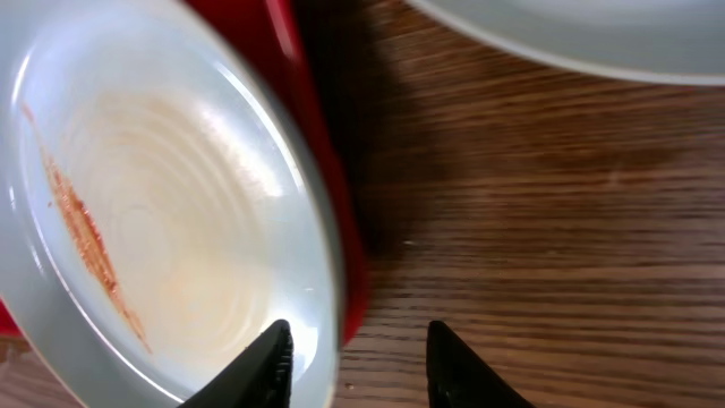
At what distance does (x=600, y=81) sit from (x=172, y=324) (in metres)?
0.170

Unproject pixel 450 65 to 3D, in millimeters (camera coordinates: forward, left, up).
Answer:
(89, -22, 33)

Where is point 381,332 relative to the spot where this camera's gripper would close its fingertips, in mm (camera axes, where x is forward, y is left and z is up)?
(36, -8, -12)

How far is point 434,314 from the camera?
11.9cm

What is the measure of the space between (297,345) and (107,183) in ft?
0.316

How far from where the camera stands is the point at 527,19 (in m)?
0.077

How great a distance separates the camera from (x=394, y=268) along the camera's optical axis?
118mm

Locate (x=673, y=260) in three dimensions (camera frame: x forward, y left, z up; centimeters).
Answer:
(8.8, -7.6, -1.4)

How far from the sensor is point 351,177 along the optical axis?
111 mm

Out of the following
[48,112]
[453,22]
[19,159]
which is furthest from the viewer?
[19,159]

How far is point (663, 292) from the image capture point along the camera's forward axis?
3.57 inches

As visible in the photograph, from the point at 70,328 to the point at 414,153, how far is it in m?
0.203

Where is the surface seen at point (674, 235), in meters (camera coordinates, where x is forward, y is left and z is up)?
(0.086, -0.074, -0.008)

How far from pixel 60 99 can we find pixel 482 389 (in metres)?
0.163

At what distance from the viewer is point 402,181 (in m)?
0.105

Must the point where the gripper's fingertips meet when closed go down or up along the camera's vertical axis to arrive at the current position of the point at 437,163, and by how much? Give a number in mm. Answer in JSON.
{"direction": "up", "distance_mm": 45}

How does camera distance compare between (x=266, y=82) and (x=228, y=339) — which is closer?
(x=266, y=82)

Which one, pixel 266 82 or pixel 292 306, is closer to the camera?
pixel 266 82

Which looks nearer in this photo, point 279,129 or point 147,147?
point 279,129

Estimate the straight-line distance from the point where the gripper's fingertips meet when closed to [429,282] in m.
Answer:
0.032

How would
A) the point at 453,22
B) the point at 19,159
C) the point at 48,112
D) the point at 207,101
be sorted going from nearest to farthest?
1. the point at 453,22
2. the point at 207,101
3. the point at 48,112
4. the point at 19,159

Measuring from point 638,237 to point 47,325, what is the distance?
9.97 inches

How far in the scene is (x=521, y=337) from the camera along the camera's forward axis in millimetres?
110

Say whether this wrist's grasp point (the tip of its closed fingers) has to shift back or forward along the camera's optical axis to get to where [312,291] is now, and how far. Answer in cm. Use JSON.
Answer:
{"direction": "forward", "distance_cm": 2.1}

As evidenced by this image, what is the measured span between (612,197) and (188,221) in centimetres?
12.8

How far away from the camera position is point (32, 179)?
165mm

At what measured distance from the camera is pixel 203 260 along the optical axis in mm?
133
